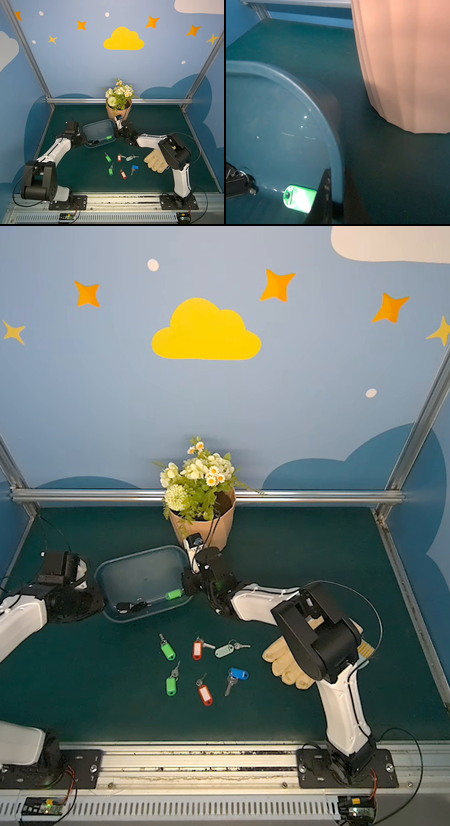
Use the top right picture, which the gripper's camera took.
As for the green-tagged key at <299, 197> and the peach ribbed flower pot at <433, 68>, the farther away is the green-tagged key.
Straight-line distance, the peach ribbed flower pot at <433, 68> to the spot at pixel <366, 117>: 12.1cm.
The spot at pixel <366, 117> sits 20.4cm from the camera.
